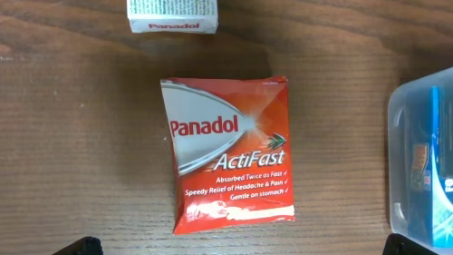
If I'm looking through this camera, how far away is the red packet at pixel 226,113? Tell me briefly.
The camera sees the red packet at pixel 226,113 at a depth of 15.5 cm.

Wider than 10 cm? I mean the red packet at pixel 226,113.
No

